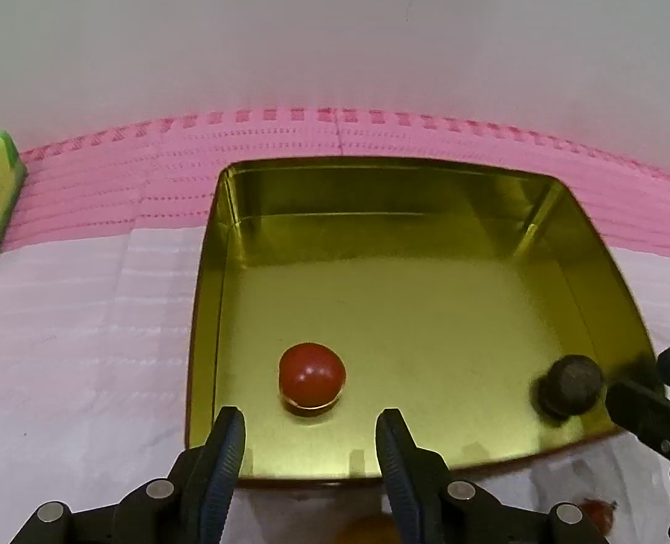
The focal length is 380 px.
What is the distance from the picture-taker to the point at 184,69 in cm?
30.2

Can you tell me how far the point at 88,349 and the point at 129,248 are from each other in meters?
0.078

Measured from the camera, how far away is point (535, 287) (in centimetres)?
23.6

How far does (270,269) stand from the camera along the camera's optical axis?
0.228m

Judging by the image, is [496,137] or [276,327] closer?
[276,327]

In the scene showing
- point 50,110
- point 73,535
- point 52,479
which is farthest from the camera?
point 50,110

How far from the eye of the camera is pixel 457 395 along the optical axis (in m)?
0.186

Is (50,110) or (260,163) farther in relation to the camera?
(50,110)

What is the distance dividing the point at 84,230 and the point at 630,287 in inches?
17.33

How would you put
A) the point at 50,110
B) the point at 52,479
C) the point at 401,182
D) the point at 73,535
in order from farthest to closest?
the point at 50,110 > the point at 401,182 > the point at 52,479 > the point at 73,535

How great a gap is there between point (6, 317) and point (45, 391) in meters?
0.080

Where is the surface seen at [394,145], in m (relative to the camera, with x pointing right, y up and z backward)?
(0.053, 0.112, -0.320)

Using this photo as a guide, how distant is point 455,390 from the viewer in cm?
18.8

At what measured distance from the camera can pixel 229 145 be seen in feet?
1.016

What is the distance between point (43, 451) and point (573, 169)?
19.67 inches

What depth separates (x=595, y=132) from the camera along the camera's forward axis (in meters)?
0.360

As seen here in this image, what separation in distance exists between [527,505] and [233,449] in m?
0.155

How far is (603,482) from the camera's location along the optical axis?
15.4 cm

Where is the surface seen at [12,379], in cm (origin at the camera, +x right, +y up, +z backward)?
(-20.1, -6.0, -16.6)

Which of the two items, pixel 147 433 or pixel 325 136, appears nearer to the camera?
pixel 147 433

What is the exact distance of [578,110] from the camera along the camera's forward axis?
0.341 m

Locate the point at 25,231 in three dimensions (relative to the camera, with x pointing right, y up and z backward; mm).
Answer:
(-263, 45, -246)

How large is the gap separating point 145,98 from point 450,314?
13.25 inches
